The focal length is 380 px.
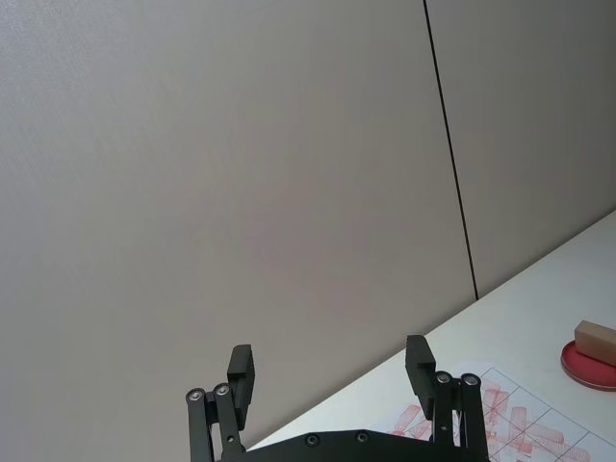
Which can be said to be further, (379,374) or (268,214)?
(379,374)

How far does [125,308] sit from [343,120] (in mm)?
296

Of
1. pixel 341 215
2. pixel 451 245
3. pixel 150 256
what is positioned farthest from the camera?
pixel 451 245

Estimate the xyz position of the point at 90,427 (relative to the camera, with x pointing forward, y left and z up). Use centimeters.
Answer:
(36.0, 20.8, -18.8)

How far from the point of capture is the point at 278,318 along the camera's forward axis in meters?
0.427

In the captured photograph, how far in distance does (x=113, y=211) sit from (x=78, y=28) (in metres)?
0.152

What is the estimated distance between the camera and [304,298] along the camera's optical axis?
1.432ft

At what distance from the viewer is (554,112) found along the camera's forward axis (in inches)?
22.63

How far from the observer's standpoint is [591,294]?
488mm

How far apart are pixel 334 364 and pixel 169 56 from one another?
0.381m

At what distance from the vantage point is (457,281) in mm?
536

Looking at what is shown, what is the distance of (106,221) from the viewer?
0.337m

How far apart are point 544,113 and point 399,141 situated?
27.6 cm

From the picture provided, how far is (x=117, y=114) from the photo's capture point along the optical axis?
32.7 centimetres

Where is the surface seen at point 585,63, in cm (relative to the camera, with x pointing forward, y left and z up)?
(58.9, -43.8, 26.7)

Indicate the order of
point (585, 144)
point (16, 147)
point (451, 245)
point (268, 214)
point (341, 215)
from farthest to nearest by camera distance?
1. point (585, 144)
2. point (451, 245)
3. point (341, 215)
4. point (268, 214)
5. point (16, 147)

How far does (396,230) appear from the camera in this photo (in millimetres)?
477

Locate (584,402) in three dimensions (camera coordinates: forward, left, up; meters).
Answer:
(0.361, -0.267, -0.164)

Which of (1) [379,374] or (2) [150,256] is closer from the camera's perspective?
(2) [150,256]

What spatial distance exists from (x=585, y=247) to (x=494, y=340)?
26.2cm

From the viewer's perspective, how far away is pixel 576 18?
0.564 meters

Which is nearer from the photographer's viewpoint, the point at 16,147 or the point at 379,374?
the point at 16,147

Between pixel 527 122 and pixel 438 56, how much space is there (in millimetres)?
193
